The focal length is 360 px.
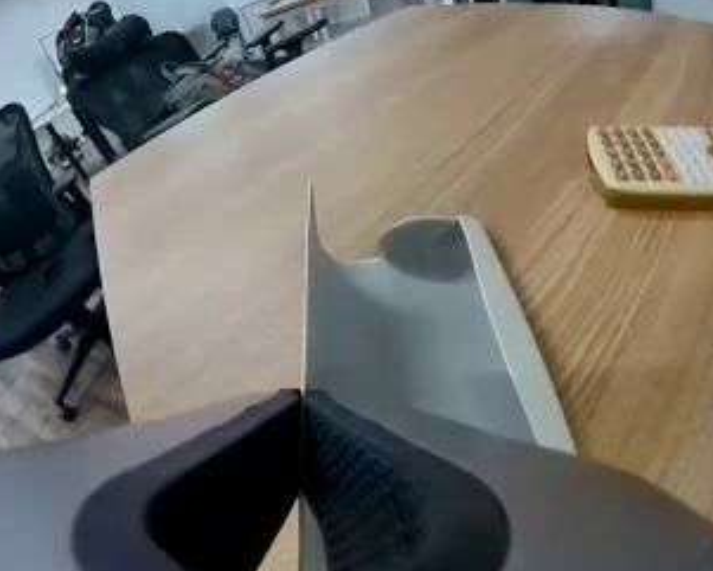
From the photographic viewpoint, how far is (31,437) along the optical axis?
1100mm

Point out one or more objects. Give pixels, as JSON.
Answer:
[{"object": "cream calculator", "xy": [702, 162]}]

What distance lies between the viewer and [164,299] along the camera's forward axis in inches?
9.59

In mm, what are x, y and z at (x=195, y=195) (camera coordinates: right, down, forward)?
(-165, -89, 335)

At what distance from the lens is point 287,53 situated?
986 mm

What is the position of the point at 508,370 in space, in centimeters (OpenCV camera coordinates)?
(6.8, 3.9, 15.9)

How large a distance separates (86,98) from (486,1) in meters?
1.180

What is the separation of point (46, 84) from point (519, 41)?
6003 mm

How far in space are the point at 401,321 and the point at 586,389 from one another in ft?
0.283

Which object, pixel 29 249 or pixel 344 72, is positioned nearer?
pixel 344 72

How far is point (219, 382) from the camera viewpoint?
0.622 feet

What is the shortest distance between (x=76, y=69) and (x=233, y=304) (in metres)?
1.199

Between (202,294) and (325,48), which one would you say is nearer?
(202,294)

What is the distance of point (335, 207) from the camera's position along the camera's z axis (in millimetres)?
262

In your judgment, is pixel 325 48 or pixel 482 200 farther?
pixel 325 48

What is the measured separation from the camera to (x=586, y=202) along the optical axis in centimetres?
20.3

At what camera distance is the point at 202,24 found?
4.008 meters

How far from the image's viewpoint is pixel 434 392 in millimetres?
159
